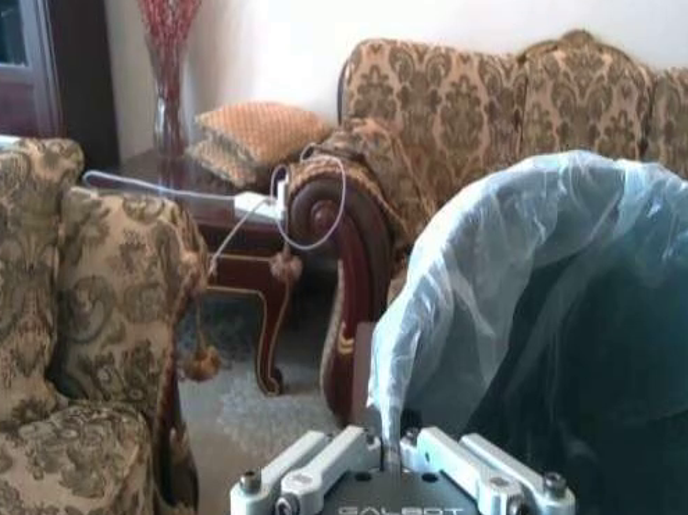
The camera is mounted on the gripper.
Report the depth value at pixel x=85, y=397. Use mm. Looks like 845 millimetres.
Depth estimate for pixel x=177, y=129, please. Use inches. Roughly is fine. About 79 inches from the camera.
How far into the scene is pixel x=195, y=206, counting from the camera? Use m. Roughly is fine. The depth is 1.53 metres.
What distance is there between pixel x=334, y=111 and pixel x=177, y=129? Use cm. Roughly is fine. Roughly 70 centimetres.
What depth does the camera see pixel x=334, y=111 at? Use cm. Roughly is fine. Around 214 centimetres.
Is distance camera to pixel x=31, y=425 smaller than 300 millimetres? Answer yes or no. No.
